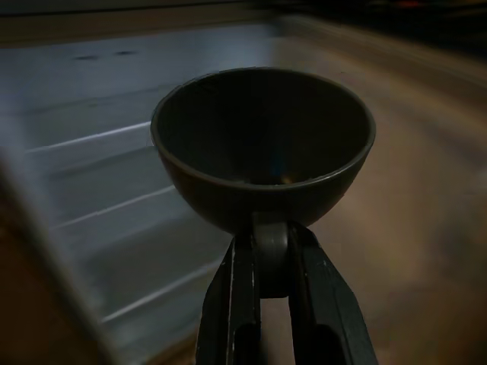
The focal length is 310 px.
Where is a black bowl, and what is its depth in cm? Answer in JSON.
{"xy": [251, 141], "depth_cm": 17.1}
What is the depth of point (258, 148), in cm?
17.4
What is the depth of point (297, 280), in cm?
7.8
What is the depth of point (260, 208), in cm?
10.1
